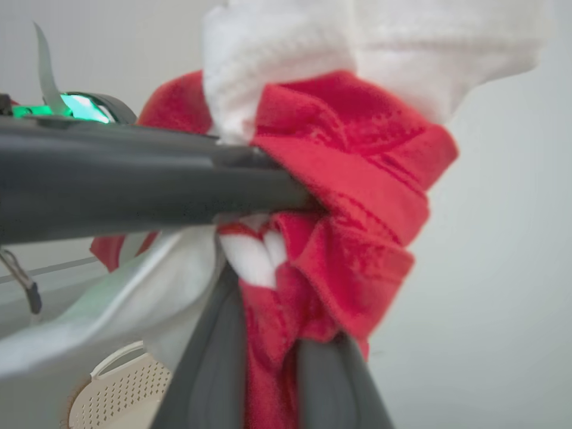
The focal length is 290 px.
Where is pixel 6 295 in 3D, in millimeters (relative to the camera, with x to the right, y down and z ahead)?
(-568, 167, 533)

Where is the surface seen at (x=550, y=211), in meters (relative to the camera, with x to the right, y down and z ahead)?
(0.367, -0.005, 0.429)

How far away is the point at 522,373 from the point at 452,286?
0.517ft

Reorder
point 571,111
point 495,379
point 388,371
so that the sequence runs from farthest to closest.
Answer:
point 388,371 → point 495,379 → point 571,111

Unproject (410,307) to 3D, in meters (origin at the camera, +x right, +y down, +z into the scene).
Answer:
(0.224, 0.168, 0.553)

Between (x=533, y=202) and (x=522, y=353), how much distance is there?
229mm

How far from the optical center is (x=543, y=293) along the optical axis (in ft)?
1.457

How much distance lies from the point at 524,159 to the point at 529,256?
0.460 feet

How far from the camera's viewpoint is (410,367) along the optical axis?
1.850ft

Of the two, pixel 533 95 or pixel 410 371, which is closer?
pixel 533 95

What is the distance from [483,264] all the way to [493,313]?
79 millimetres

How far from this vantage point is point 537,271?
44.5 cm

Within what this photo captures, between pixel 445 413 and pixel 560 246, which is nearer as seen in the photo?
pixel 560 246

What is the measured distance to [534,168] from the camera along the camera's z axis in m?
0.434

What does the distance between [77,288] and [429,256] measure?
745 mm

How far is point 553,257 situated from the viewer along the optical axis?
43.3 cm

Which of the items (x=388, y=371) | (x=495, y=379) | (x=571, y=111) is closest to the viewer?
(x=571, y=111)

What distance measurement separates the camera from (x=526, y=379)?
1.528ft

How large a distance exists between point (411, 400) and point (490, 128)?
1.621 feet

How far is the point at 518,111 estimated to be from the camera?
0.435m

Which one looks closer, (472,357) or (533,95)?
(533,95)

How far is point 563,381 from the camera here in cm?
44.0

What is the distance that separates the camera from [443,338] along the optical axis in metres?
0.527
